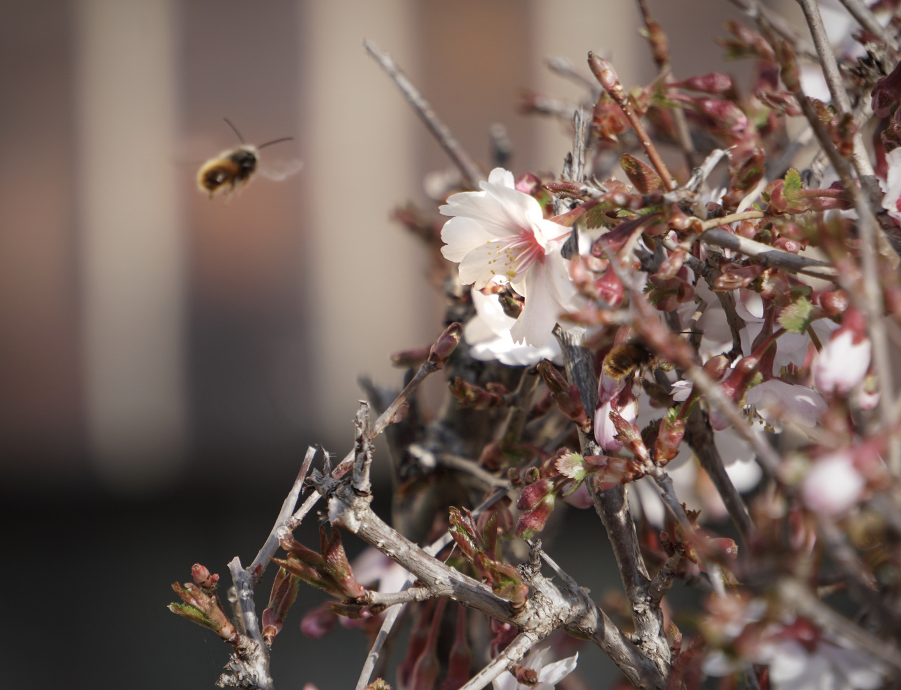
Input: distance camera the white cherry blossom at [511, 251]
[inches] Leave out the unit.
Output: 6.3
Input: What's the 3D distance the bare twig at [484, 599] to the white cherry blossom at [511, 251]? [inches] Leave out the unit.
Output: 2.4
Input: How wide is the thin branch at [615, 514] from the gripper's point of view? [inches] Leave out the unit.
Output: 0.2
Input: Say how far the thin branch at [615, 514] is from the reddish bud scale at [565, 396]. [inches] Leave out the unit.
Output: 0.9
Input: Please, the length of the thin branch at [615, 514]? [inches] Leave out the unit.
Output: 2.6
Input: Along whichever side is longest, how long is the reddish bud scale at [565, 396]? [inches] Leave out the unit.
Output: 0.6
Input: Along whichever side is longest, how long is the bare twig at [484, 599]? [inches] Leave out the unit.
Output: 2.6
